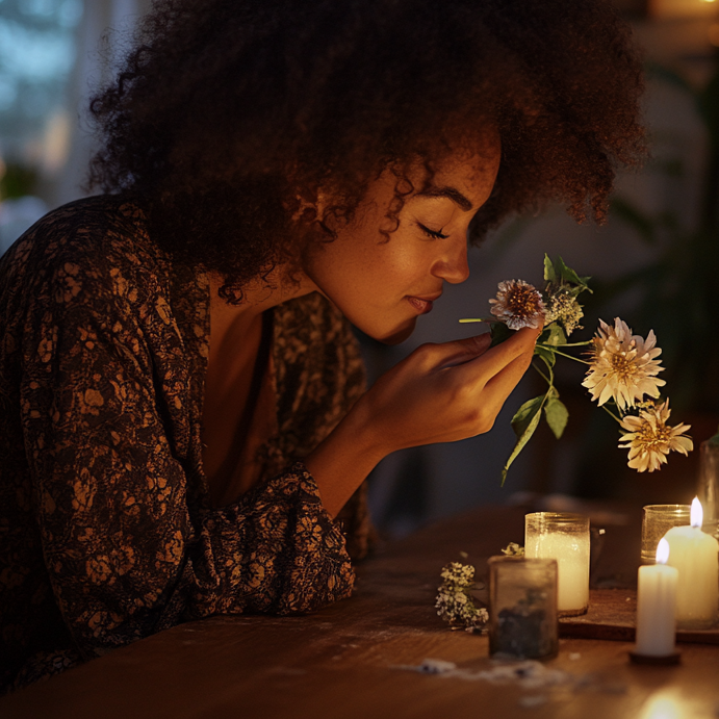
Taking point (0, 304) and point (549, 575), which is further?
point (0, 304)

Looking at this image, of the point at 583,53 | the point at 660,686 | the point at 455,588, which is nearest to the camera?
the point at 660,686

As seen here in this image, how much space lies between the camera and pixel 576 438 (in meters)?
4.19

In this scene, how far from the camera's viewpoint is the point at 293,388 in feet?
5.59

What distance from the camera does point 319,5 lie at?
1.27 m

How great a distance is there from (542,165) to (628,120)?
4.9 inches

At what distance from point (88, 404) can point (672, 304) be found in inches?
113

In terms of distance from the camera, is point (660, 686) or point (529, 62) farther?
point (529, 62)

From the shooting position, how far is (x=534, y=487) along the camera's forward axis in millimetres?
4045

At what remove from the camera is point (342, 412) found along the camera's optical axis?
1726 millimetres

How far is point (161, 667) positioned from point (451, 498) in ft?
11.8

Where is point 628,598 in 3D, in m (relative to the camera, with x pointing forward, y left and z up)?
(1.22, -0.28, -0.25)

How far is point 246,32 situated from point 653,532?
2.23 ft

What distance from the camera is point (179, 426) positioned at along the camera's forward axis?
4.20 feet

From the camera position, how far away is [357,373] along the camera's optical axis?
1757 mm

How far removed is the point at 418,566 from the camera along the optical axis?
1475mm

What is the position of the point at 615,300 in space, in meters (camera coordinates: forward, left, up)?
(4.17, -0.92, 0.21)

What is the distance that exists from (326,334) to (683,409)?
230 cm

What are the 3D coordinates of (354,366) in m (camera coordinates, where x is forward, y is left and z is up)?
(1.76, 0.01, -0.01)

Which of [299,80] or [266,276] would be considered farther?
[266,276]

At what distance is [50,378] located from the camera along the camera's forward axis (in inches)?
46.4

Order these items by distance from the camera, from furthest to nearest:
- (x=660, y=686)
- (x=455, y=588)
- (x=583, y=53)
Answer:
(x=583, y=53)
(x=455, y=588)
(x=660, y=686)

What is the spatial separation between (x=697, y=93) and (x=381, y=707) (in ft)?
10.8
